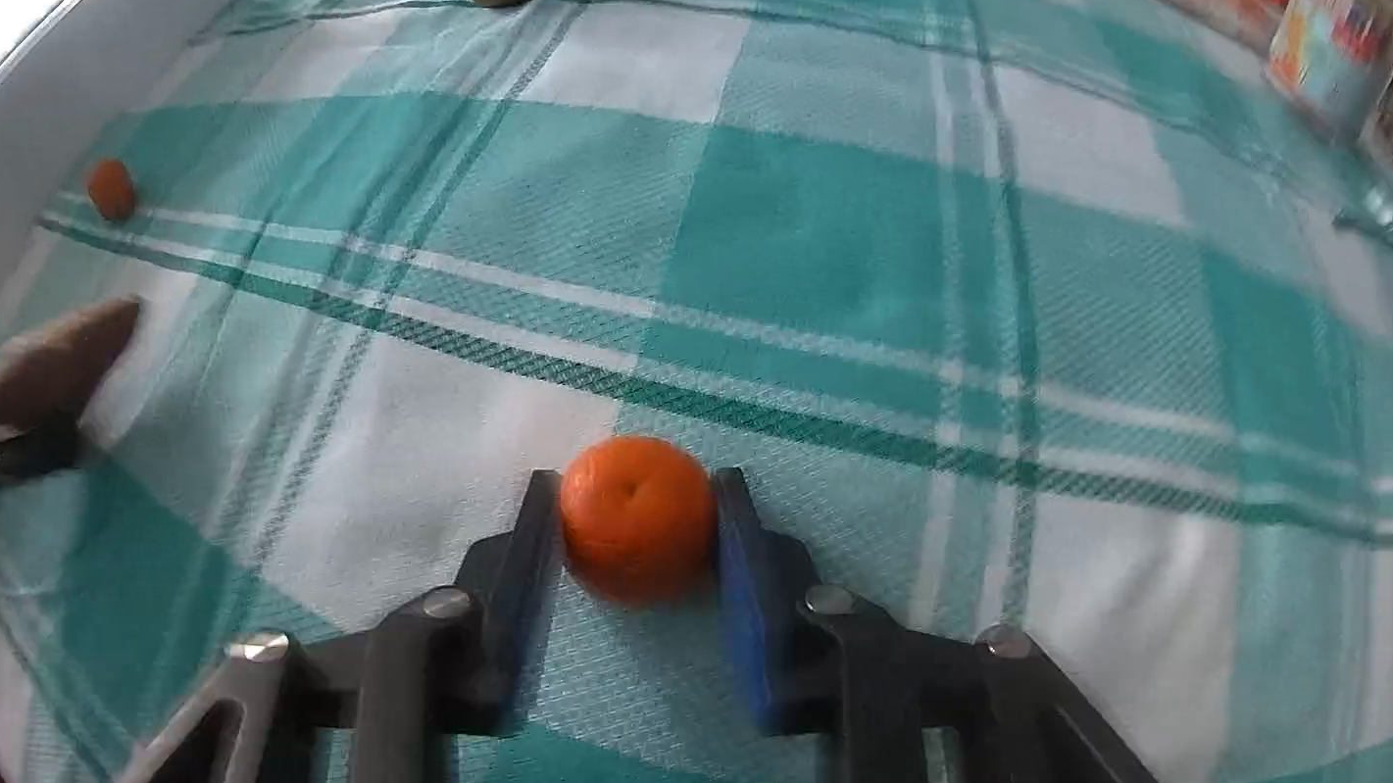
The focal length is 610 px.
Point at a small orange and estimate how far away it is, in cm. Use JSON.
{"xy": [636, 507], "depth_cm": 10.6}
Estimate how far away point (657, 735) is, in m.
0.10
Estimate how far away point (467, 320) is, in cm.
15.9
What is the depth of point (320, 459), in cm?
14.2
